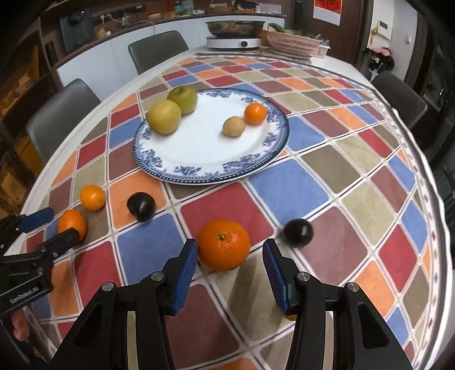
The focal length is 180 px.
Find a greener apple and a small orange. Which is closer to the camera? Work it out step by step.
Greener apple: pixel (184, 95), depth ~ 22.1 cm
Small orange: pixel (223, 242), depth ~ 11.7 cm
Comparison: 11.7 < 22.1
Closer to the camera: small orange
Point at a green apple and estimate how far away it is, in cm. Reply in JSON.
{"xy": [165, 114], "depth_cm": 19.7}
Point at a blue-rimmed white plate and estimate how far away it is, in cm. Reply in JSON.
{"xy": [196, 154], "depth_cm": 20.3}
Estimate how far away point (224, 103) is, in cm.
26.4
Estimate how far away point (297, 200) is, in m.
0.169
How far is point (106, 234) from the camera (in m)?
0.154
